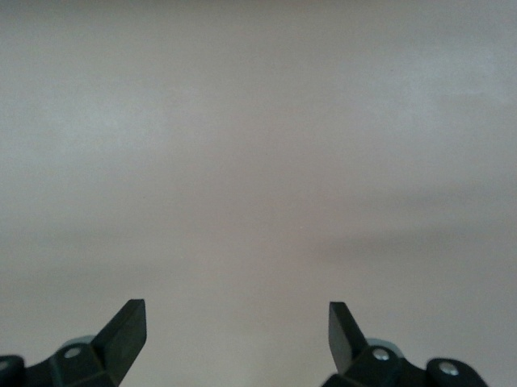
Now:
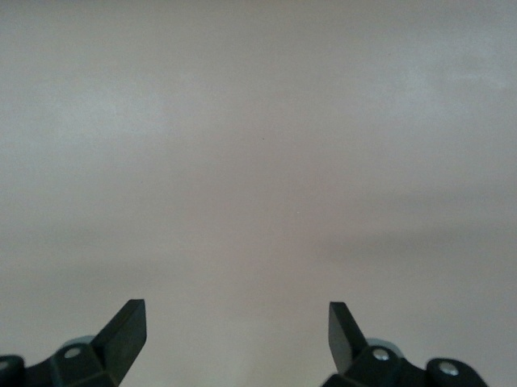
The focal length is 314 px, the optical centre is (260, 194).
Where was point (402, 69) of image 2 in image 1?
[405, 85]
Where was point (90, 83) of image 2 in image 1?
[92, 98]
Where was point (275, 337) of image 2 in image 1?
[278, 352]
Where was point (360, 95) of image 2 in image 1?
[363, 111]
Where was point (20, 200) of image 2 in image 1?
[21, 215]
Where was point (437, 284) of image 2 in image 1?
[440, 298]
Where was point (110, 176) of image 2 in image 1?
[112, 191]
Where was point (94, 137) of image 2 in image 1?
[97, 152]
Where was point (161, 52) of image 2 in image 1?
[164, 68]
